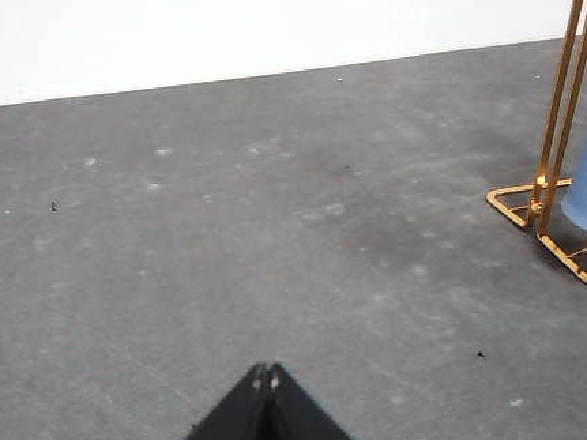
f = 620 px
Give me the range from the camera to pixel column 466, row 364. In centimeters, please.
Roughly 30.5cm from the viewpoint.
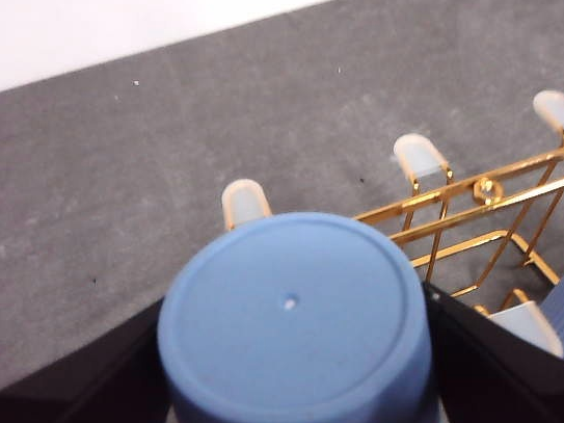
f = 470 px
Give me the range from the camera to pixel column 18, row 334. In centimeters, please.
Roughly 34.9cm from the viewpoint.
